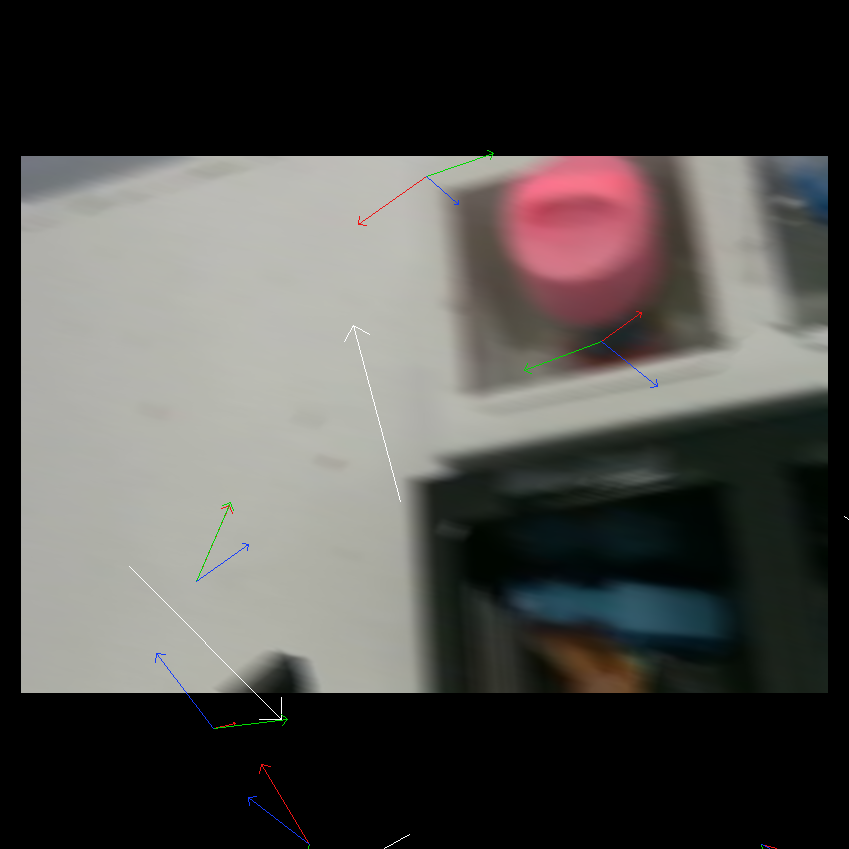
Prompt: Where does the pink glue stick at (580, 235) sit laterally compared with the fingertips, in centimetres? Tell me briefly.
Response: About 2.8 centimeters right.

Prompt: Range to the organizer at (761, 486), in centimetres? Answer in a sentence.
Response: Its depth is about 22.3 centimeters.

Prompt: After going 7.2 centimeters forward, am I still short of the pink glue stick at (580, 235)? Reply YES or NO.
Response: YES

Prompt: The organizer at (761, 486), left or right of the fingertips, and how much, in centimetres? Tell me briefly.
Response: About 7.4 centimeters right, I think.

